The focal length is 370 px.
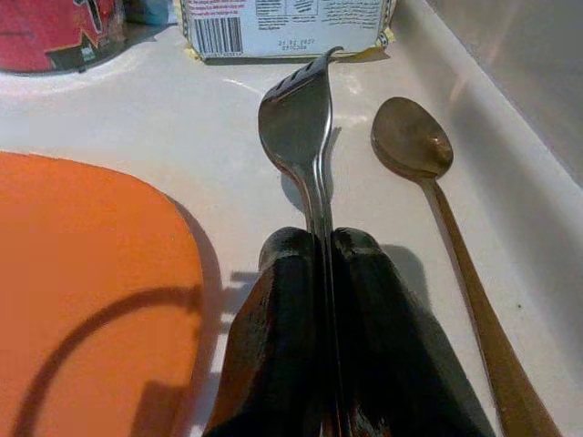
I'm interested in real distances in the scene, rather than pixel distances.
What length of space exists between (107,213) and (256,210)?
0.06m

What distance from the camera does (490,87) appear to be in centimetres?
17.4

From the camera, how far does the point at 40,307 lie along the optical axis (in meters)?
0.12

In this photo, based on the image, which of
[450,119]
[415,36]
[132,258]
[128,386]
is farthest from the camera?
[415,36]

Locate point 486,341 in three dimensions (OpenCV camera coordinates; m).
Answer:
(0.064, 0.042, 0.120)

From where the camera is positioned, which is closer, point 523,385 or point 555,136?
point 523,385

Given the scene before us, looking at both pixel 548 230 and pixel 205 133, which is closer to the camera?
pixel 548 230

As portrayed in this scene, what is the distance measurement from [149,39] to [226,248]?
0.22 meters

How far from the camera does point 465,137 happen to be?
18.1 cm

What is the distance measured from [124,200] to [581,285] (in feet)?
0.53

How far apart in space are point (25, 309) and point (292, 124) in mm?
106

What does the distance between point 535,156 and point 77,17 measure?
0.26 metres

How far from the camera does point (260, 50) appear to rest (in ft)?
0.81

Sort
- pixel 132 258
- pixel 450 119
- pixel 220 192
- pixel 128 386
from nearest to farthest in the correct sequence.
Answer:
pixel 128 386 → pixel 132 258 → pixel 220 192 → pixel 450 119

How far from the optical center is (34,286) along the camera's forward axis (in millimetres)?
125

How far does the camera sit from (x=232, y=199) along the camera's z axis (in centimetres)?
16.3

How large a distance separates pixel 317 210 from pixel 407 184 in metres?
0.08

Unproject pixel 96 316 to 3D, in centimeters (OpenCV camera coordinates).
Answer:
(-6.1, 3.2, 11.4)

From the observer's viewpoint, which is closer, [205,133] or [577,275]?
[577,275]

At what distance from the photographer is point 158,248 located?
0.13 metres

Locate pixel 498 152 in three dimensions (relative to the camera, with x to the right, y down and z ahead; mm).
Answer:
(89, -26, 158)

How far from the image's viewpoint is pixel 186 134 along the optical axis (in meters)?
0.20

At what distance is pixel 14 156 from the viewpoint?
161mm
